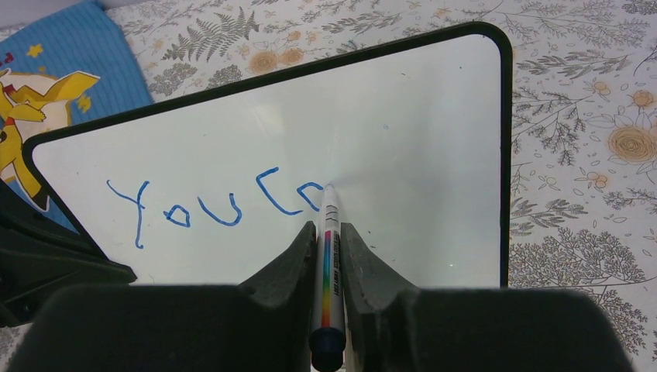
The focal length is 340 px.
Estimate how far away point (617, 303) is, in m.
0.272
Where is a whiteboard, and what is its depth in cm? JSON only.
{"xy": [382, 125], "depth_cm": 19.2}
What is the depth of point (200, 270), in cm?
25.7
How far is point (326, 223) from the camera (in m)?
0.155
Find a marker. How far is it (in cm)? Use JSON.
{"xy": [327, 340], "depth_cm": 8.3}
